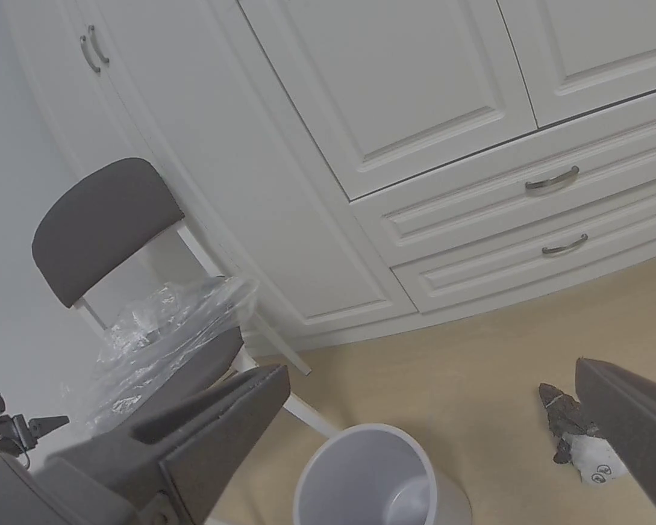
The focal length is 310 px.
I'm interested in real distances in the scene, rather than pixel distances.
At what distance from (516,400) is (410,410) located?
0.25 m

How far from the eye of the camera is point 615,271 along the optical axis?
0.56 meters

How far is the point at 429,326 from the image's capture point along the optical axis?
855 mm

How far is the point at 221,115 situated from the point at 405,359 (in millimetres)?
738

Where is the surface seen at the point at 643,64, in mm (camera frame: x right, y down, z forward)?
(516, -330, 277)

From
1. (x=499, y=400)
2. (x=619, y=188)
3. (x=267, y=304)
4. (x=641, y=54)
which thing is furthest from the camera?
(x=267, y=304)

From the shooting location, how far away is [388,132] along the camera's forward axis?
20.64 inches

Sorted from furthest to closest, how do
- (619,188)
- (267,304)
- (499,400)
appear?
(267,304), (499,400), (619,188)

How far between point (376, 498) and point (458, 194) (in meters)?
0.62

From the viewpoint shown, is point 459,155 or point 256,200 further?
point 256,200

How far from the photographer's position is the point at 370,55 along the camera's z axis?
447 millimetres

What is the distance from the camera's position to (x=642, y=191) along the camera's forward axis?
40.9 cm

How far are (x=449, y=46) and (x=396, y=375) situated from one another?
76.8cm

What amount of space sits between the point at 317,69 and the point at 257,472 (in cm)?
98.4

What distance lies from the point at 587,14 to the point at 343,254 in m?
0.69

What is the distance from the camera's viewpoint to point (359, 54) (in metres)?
0.45

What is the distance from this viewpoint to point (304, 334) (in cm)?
101.5

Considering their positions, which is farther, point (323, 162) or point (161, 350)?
point (323, 162)

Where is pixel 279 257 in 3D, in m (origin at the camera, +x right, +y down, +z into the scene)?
(-0.122, -0.012, 0.815)

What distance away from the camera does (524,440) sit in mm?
486

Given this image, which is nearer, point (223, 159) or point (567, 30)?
point (567, 30)

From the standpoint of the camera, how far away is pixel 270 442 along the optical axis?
88.1cm

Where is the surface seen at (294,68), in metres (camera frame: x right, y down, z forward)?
(-0.077, -0.335, 0.501)
